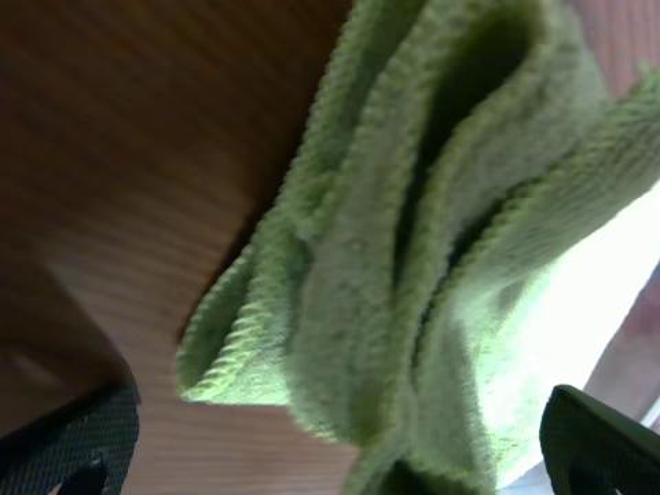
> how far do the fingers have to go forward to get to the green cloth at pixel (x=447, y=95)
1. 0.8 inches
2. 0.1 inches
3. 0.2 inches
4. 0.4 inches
1.
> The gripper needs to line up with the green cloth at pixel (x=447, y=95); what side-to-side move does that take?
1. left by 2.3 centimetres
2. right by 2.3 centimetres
2.
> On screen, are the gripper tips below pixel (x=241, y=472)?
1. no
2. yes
1.
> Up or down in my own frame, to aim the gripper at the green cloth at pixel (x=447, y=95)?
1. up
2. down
1.
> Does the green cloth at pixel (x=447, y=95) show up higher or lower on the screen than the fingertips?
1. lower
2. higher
2.
